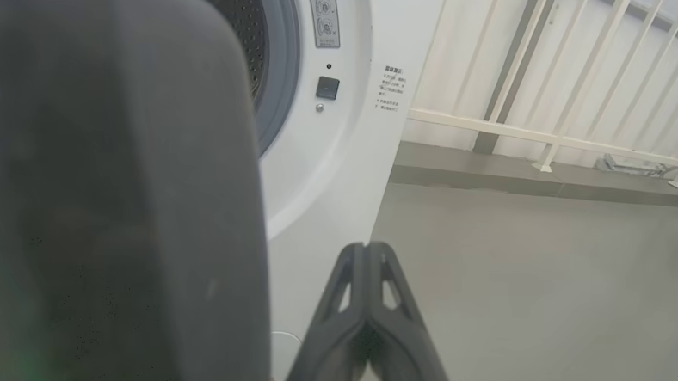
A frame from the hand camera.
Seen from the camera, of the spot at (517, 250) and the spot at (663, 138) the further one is the spot at (663, 138).
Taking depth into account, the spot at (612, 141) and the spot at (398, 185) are 1.07 m apart.
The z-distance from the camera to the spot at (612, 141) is 1.78 m.
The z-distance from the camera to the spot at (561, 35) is 1.51 m.
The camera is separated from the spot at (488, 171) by 1.60 m.
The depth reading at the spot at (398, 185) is 1.46 m.
